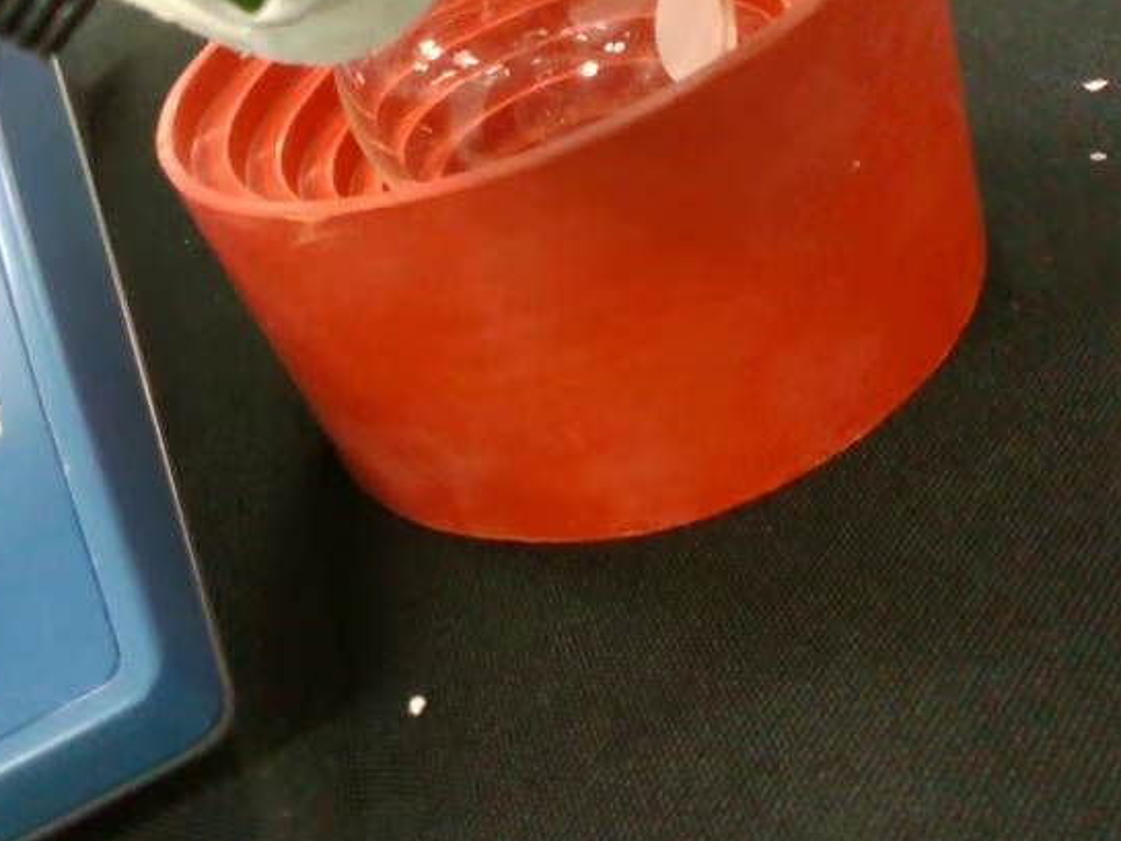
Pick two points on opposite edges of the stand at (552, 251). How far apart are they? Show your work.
Actual span ≈ 8.3 cm
Edges: (272, 339), (967, 123)
Span in pixels = √((967 − 272)² + (339 − 123)²) = 728 px
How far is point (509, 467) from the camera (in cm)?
13.9
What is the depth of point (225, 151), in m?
0.154
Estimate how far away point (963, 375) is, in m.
0.143
